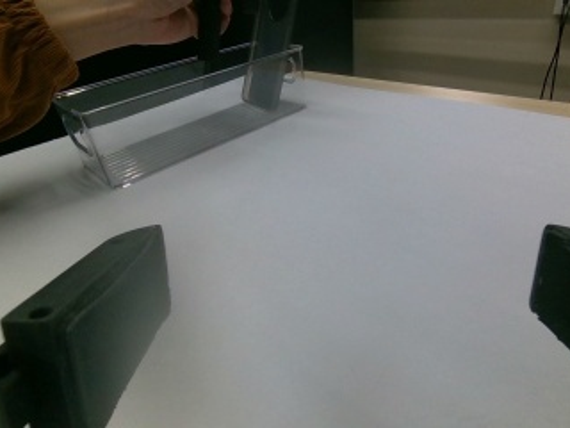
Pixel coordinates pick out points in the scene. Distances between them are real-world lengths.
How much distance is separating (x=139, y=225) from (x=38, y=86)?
0.460ft

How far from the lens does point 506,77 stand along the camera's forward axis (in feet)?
4.440

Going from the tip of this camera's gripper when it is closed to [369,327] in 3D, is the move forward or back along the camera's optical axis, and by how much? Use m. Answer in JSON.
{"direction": "forward", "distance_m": 0.078}

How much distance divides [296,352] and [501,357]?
0.303 feet

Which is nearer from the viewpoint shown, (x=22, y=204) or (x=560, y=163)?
(x=560, y=163)

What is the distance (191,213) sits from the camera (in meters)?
0.310

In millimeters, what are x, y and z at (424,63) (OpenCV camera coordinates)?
(575, -618, 1542)

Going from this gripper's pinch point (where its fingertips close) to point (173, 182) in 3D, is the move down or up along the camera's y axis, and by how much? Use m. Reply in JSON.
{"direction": "up", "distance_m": 0.035}

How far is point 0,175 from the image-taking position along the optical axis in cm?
44.5

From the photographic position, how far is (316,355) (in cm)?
18.1

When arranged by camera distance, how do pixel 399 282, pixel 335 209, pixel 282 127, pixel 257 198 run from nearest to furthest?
pixel 399 282 → pixel 335 209 → pixel 257 198 → pixel 282 127

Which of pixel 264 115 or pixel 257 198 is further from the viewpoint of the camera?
pixel 264 115

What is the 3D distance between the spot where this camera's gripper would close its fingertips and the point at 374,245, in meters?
0.136

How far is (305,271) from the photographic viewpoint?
232 mm

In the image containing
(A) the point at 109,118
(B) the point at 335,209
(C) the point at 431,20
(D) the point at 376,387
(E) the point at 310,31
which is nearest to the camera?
(D) the point at 376,387

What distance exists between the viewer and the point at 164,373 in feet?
0.621

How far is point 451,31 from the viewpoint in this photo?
1.412m

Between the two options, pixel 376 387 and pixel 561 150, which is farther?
pixel 561 150

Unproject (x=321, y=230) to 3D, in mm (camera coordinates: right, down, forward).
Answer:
(25, 12, 263)

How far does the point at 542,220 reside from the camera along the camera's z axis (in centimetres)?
23.4

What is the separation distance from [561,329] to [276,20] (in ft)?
1.434

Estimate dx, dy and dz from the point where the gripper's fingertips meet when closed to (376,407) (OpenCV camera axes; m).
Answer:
(0.020, 0.073, 0.045)

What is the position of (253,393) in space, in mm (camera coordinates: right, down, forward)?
(-13, 79, 172)

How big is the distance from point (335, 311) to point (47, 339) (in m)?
0.160

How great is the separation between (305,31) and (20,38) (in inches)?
43.68

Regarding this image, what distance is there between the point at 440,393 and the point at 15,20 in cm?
36.9

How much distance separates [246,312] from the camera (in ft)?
0.696
